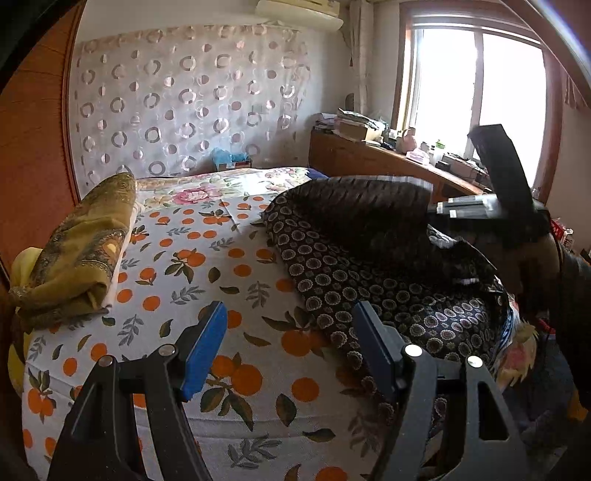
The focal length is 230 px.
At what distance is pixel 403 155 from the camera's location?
1.480 metres

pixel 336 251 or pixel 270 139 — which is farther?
pixel 270 139

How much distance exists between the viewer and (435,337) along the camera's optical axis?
161 millimetres

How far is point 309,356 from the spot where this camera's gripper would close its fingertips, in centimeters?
7.3

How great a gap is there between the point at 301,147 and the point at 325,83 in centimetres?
77.4

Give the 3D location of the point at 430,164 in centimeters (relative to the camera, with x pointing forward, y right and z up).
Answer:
(141.4, 106.7, 64.8)

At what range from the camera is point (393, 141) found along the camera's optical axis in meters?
1.701

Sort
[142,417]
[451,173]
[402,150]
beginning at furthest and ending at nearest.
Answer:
[402,150] > [451,173] > [142,417]

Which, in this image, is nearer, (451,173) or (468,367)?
(468,367)

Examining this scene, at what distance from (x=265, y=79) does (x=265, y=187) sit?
1320 millimetres

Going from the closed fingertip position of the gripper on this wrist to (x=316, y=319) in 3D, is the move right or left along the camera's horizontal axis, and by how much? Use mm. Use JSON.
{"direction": "right", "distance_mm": 24}

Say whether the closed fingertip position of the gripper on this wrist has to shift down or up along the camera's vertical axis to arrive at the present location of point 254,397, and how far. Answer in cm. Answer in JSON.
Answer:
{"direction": "down", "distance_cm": 7.3}

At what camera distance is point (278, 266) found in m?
0.272

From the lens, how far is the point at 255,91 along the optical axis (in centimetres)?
171.5

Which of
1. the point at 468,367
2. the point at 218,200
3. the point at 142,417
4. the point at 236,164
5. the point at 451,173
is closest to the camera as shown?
the point at 468,367

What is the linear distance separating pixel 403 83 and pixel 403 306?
7.376 feet

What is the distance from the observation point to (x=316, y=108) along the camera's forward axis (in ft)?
6.728

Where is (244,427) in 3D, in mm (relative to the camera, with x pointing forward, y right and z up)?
(120, -31, -121)

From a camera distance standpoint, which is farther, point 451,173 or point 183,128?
point 183,128

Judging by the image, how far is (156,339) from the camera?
0.549 feet

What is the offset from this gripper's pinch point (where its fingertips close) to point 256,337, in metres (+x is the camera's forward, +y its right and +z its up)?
(0.057, -0.029, -0.041)

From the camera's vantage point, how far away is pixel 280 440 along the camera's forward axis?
11.5cm

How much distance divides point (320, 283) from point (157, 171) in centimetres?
204.9

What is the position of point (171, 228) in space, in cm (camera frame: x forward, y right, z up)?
(32.1, -18.3, 3.3)

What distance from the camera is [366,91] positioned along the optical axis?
1.834m

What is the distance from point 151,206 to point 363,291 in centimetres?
102.9

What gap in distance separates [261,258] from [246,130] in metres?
1.999
